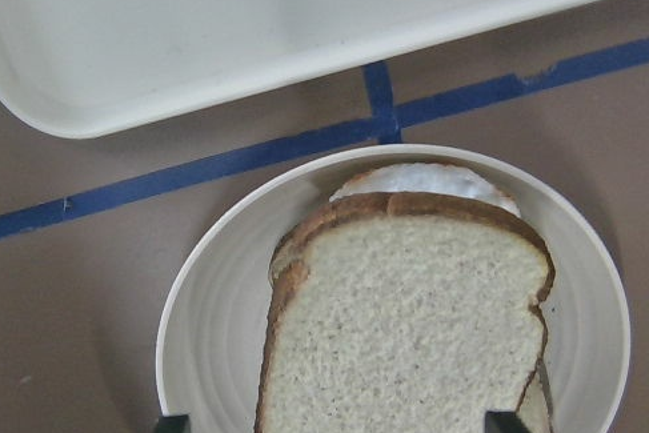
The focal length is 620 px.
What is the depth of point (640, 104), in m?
0.248
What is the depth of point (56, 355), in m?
0.282
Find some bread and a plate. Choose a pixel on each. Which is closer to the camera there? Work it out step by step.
Bread: pixel (407, 331), depth ~ 23.3 cm
Plate: pixel (211, 340), depth ~ 27.0 cm
Comparison: 23.3 < 27.0
Closer: bread
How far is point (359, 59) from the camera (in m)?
0.235
